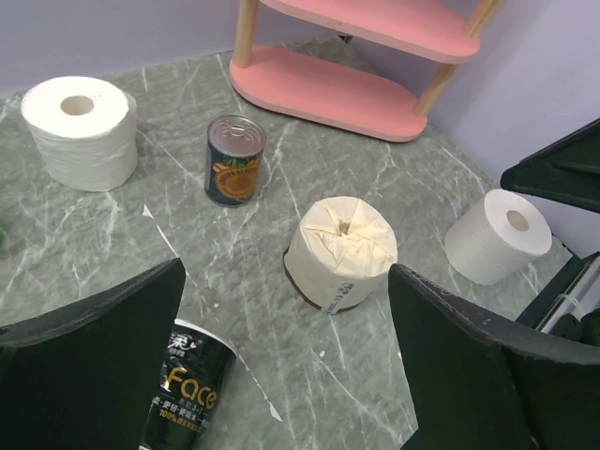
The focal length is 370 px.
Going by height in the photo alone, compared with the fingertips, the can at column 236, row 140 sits higher.
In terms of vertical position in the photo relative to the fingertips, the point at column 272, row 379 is further down.
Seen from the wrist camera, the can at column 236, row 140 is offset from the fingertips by 76mm to the left.
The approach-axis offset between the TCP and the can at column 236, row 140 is 294mm.
